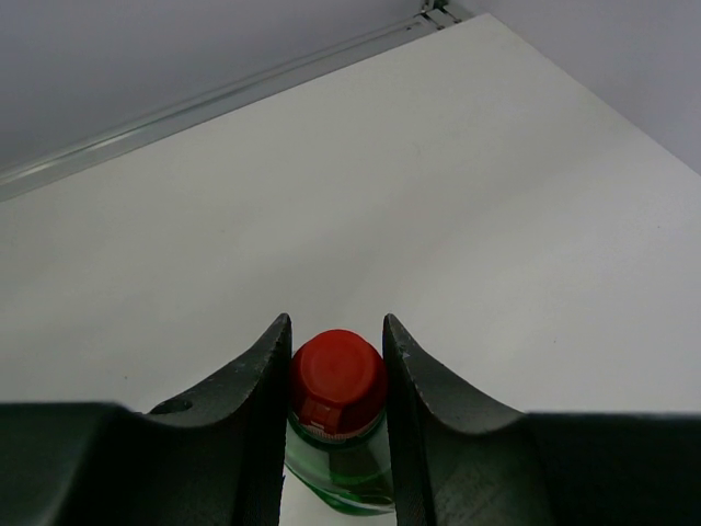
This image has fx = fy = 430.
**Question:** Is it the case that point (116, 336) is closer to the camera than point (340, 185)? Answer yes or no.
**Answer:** Yes

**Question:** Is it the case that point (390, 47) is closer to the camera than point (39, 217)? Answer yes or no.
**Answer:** No

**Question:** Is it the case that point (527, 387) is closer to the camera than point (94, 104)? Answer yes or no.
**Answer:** Yes

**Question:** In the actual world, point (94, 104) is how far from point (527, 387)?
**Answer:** 0.526 m

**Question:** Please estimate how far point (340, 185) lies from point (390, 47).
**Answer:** 0.245 m

